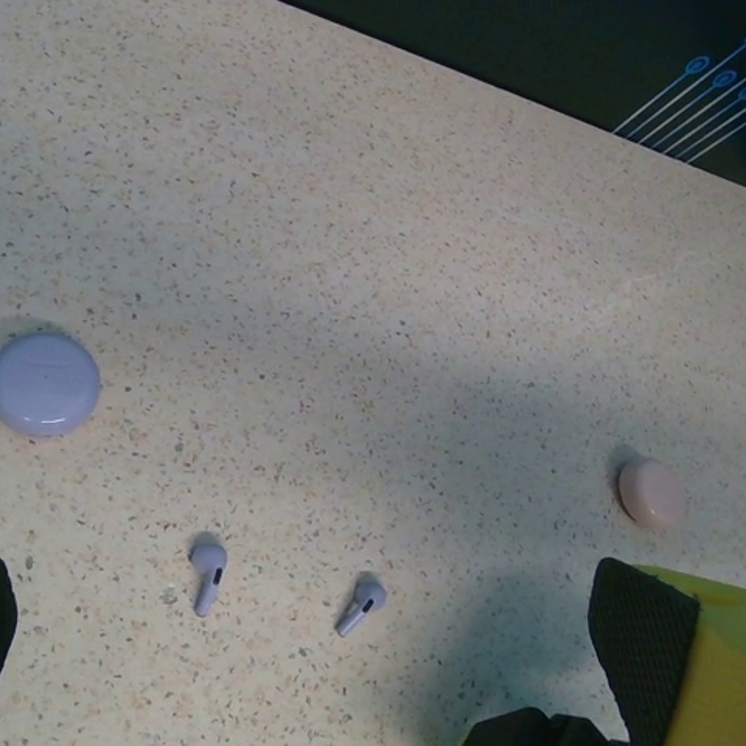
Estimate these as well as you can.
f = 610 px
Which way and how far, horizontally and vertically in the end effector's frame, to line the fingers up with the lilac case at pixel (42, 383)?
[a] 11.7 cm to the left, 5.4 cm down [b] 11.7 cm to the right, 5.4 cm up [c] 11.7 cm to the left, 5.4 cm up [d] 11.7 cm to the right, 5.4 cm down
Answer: a
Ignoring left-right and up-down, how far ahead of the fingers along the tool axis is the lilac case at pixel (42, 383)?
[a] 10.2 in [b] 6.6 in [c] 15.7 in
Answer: b
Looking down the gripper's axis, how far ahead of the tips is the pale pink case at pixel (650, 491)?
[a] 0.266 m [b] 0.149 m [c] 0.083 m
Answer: a
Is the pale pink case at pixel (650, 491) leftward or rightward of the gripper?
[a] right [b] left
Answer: a
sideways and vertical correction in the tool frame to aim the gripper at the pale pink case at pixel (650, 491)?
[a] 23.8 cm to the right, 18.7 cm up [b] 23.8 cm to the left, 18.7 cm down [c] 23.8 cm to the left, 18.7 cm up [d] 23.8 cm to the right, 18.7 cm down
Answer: d
